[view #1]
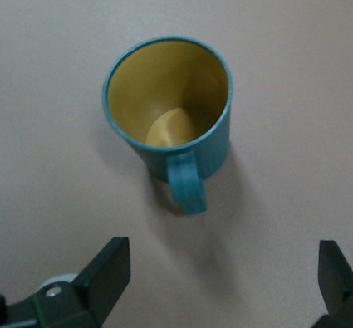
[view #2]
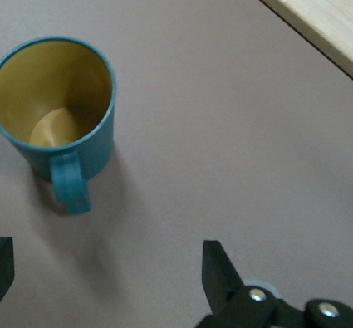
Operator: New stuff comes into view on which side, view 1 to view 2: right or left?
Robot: right
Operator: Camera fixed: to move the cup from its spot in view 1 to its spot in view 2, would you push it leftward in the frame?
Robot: yes
